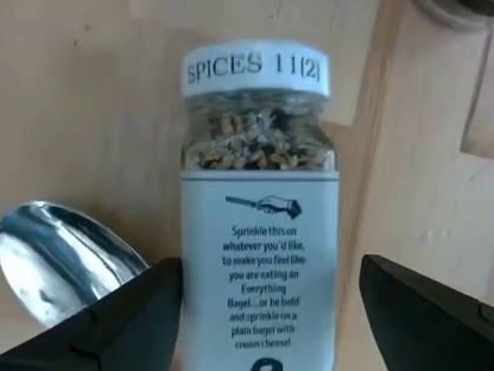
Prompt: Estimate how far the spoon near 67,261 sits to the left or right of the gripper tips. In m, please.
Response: left: 0.066

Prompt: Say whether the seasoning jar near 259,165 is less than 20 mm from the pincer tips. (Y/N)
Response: N

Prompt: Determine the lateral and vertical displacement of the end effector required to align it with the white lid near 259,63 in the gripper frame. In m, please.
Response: left: 0.007; up: 0.056

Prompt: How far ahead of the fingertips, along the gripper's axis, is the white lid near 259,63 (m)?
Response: 0.006

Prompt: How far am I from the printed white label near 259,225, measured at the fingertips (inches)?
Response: 0.7

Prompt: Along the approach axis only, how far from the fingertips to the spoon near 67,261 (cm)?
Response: 1.2

